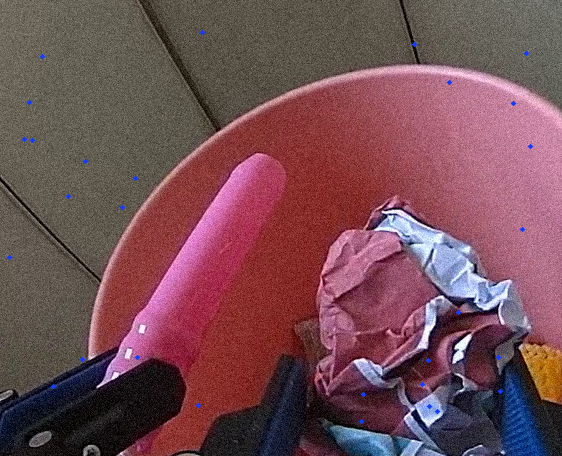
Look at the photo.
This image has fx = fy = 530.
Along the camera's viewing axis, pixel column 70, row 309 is 0.627 m out.
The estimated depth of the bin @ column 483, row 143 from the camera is 0.241 m.
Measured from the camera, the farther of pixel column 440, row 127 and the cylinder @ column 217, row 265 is pixel column 440, row 127.
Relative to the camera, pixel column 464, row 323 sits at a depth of 0.107 m.
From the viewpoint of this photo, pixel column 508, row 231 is 0.259 m away.
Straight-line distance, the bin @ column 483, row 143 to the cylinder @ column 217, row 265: 0.145 m.
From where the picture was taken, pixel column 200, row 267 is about 0.174 m away.
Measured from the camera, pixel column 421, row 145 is 0.272 m away.
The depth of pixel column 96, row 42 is 0.666 m.
